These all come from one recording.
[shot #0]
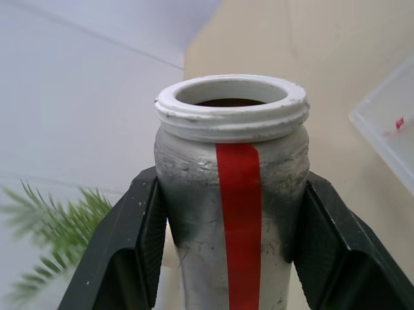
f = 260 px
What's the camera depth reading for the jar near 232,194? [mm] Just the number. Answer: 62
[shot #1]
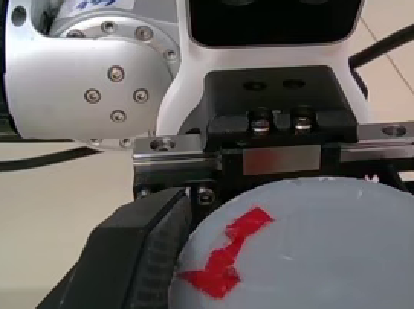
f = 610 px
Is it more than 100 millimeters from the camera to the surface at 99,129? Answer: yep
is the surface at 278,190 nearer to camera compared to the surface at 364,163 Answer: yep
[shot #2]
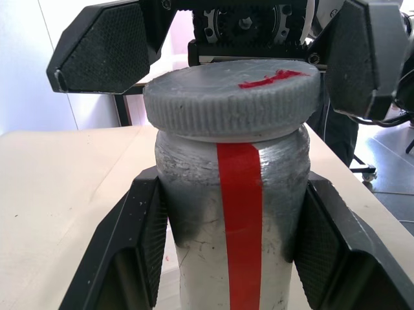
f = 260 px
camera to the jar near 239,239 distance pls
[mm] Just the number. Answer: 68
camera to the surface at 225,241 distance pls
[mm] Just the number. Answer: 69
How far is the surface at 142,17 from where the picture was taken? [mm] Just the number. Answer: 95
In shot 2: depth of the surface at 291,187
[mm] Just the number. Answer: 66
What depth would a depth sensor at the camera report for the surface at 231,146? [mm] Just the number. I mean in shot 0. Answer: 60
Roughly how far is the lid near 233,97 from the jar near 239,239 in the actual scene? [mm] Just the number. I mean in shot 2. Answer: 38
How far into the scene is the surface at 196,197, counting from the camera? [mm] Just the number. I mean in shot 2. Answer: 66
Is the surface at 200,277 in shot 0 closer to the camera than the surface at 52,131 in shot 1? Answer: yep
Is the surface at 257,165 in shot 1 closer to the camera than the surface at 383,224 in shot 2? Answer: yep
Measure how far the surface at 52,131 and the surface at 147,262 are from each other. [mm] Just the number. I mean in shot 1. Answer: 160
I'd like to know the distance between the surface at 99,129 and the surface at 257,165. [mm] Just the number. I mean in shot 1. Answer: 102
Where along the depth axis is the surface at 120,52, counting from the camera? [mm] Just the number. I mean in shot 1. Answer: 209
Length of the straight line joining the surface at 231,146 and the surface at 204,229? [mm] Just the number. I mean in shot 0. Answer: 25
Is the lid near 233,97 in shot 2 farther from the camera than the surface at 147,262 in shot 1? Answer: nope
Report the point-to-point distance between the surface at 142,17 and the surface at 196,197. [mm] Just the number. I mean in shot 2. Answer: 73
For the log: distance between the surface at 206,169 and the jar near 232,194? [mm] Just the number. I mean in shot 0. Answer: 9
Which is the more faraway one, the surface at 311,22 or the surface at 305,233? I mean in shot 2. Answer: surface at 311,22
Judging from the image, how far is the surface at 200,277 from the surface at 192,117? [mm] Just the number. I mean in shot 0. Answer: 51
